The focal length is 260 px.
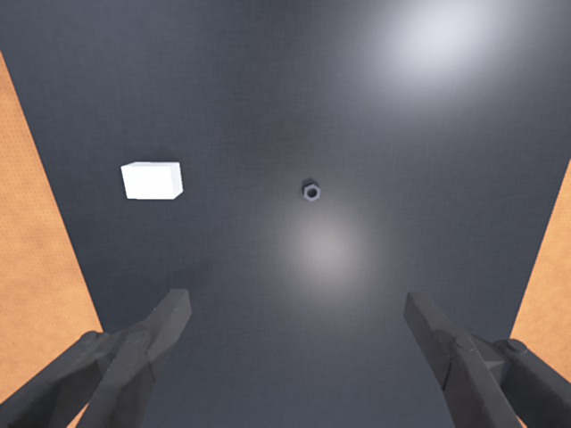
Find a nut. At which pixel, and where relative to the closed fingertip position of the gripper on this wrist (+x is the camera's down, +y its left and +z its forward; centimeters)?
(313,196), offset (-5.5, -2.5, 16.2)

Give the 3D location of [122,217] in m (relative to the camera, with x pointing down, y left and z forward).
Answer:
(0.003, 0.173, 0.279)

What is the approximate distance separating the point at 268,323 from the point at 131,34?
331mm

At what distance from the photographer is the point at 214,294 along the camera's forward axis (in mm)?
317

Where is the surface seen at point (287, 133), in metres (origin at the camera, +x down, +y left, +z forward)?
(-0.078, -0.002, 0.254)

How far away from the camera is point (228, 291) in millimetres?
315

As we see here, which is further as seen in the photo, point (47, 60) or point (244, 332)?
point (244, 332)

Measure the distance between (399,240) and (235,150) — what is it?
205 millimetres

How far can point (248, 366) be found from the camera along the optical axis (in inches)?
14.16

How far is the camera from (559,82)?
0.24 metres

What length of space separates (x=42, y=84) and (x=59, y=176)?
84mm

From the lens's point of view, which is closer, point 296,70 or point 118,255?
point 296,70

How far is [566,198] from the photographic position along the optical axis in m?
1.05

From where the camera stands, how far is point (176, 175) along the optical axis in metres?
0.25

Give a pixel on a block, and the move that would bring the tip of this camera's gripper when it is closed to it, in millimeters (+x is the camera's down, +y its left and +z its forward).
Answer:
(153, 179), offset (-69, 126, 132)

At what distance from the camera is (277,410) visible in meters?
0.39

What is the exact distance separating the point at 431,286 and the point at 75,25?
1.456 ft

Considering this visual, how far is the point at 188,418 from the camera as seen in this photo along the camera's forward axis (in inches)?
15.49

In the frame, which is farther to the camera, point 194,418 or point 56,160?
point 194,418
